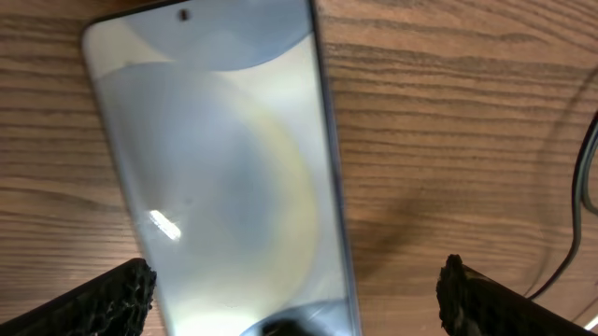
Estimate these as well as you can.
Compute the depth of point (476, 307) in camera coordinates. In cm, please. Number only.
7.8
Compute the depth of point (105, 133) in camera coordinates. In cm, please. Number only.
13.5
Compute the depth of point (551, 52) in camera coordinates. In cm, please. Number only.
17.0
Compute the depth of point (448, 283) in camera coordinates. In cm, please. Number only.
9.4
